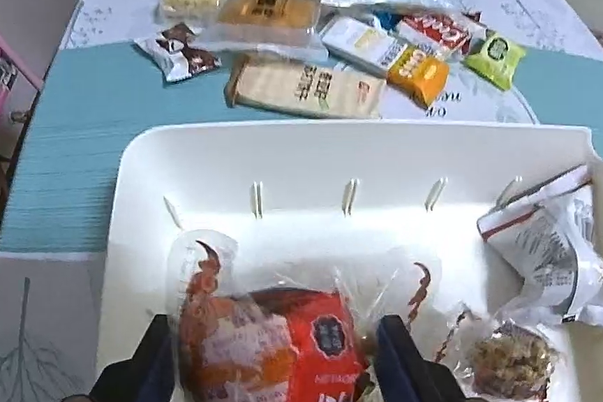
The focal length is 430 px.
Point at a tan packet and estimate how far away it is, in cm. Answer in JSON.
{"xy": [296, 88], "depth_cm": 33.2}
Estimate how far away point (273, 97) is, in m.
0.33
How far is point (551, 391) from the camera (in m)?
0.22
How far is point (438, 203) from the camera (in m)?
0.28
